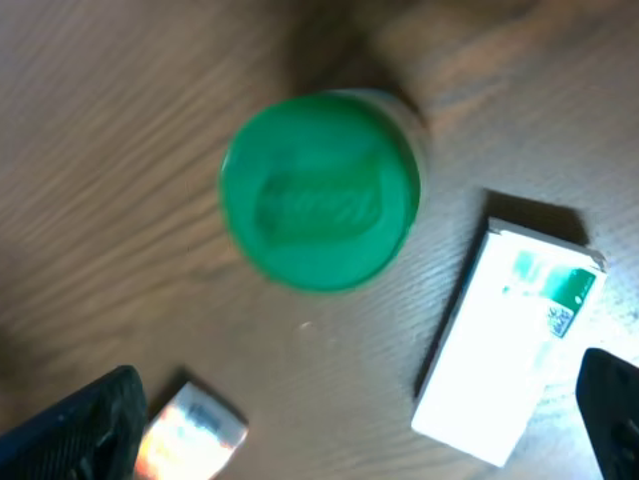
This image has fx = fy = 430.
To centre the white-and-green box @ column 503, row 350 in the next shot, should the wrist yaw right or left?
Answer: right
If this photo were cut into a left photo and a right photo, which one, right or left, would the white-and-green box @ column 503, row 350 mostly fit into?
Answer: right
